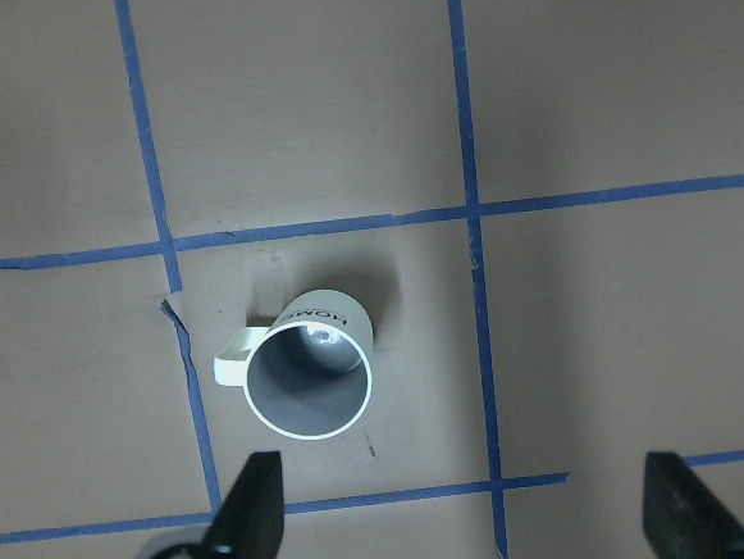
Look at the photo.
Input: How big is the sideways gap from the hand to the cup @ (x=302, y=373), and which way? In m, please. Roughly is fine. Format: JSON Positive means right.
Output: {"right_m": -0.10}
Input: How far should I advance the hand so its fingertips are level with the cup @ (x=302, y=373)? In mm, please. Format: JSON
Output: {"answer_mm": 308}
